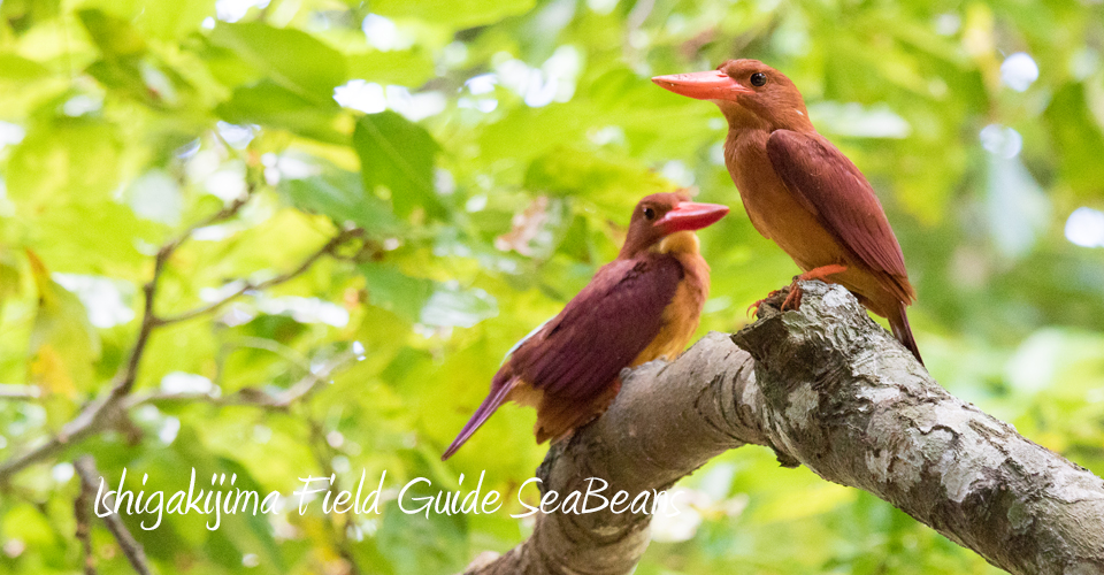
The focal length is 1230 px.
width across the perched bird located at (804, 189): 7 cm.
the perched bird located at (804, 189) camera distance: 69 cm.
